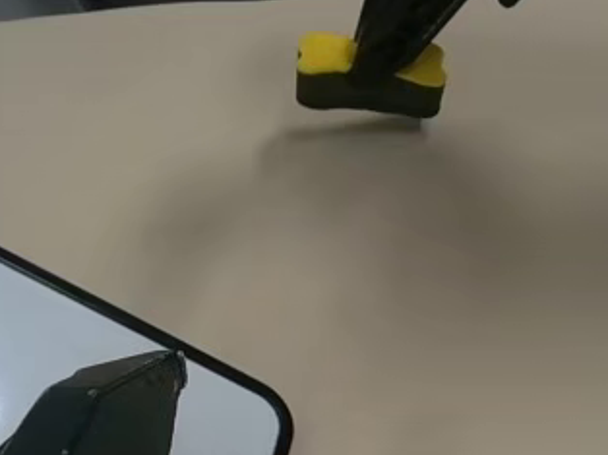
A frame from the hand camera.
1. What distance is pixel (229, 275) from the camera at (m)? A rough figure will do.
Approximately 0.31 m
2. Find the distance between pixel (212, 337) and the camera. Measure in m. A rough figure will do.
Approximately 0.28 m
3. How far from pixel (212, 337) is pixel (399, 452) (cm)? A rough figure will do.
Approximately 9 cm
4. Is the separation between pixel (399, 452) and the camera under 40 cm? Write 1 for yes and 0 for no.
1
